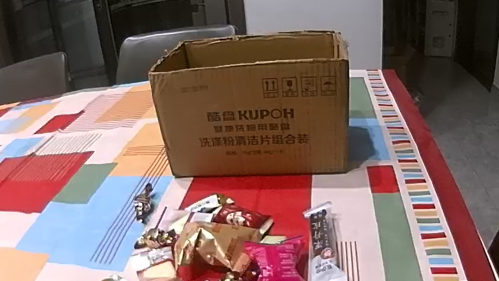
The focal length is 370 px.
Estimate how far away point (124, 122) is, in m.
0.663
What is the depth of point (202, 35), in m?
0.898
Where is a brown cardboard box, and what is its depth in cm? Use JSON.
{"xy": [249, 104], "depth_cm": 41.3}
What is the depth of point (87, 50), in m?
1.709
